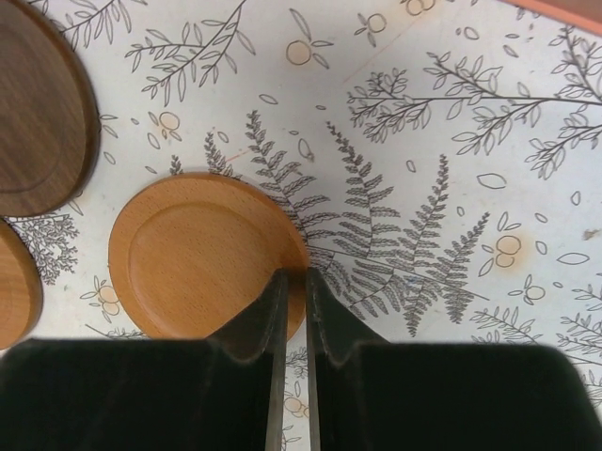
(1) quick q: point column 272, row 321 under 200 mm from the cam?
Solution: Yes.
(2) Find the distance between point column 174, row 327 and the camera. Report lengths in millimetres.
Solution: 169 mm.
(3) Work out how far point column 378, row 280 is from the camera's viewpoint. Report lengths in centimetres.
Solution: 15.4 cm.
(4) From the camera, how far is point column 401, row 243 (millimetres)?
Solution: 147 mm.
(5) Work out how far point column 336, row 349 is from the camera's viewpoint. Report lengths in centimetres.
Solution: 7.2 cm.
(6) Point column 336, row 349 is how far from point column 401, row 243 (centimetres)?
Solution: 8.4 cm.
